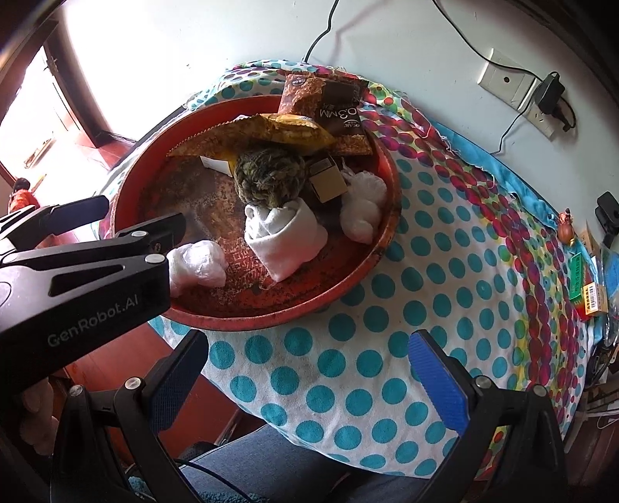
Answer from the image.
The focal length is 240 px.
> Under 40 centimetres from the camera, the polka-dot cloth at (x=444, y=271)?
yep
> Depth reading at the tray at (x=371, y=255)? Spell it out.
nineteen centimetres
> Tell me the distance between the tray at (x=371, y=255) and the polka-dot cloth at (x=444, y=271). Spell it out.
eleven centimetres
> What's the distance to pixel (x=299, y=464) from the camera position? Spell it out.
twenty centimetres
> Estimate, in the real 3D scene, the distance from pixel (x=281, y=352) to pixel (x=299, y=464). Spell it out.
seventeen centimetres
